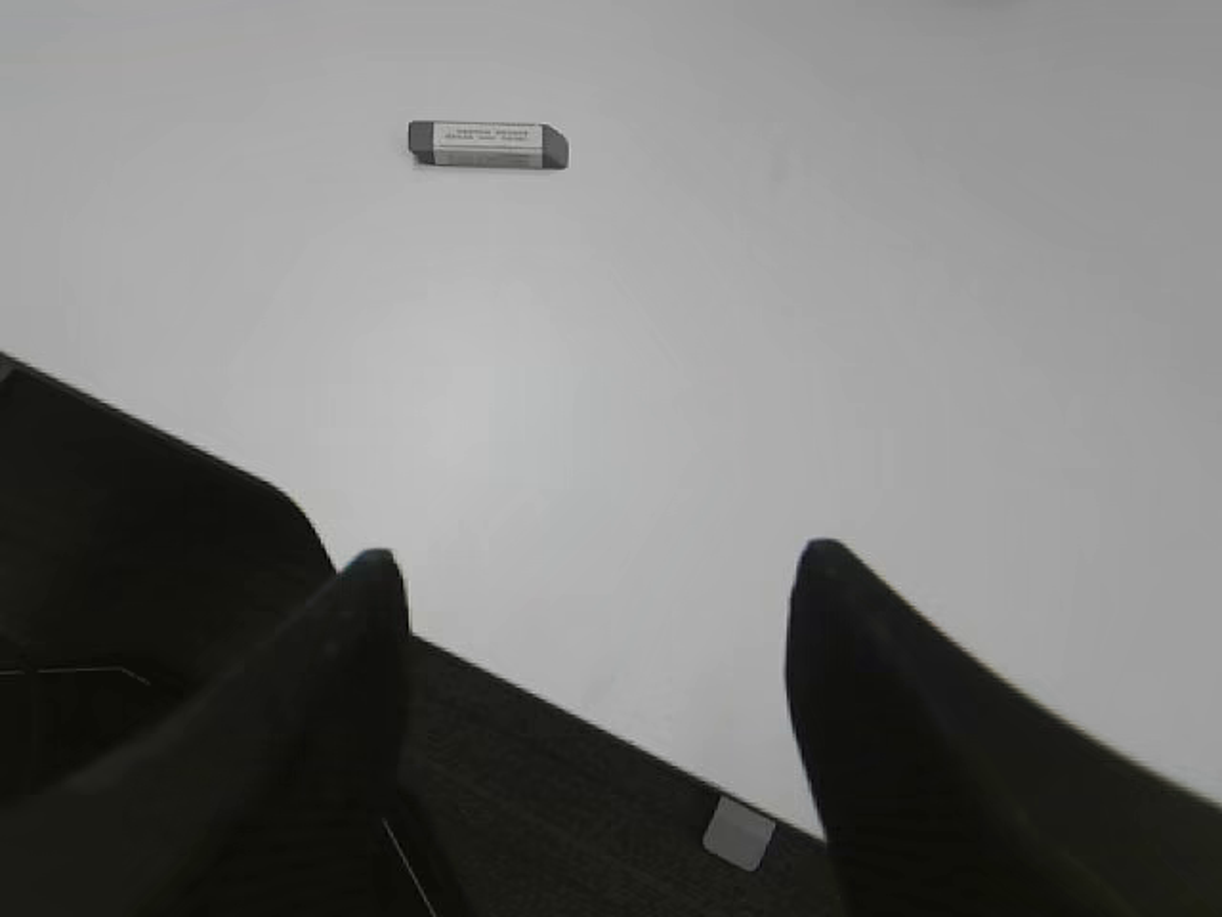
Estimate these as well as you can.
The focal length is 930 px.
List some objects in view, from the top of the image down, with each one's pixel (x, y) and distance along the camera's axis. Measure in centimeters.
- gray rectangular eraser: [432, 142], 37.6 cm
- gray rectangular eraser: [736, 833], 93.5 cm

